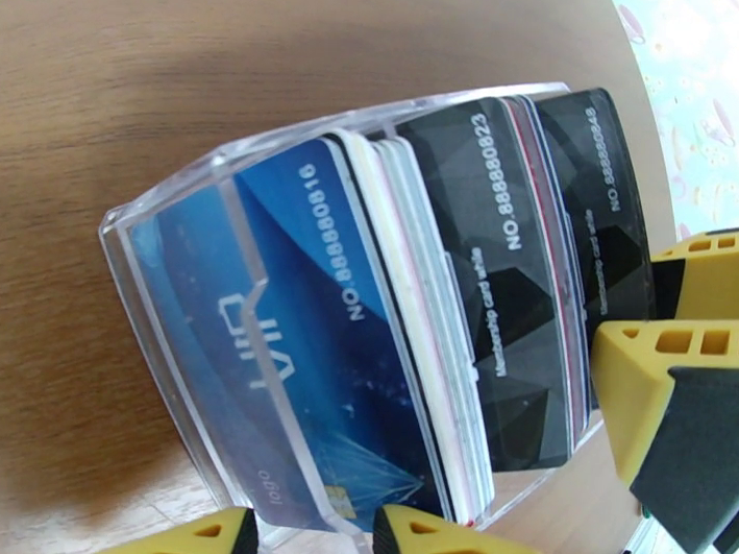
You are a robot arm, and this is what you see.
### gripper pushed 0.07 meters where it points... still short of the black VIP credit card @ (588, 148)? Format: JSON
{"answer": false}

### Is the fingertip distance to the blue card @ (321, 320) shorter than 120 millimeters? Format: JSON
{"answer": true}

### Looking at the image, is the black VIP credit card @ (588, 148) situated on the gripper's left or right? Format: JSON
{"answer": "right"}

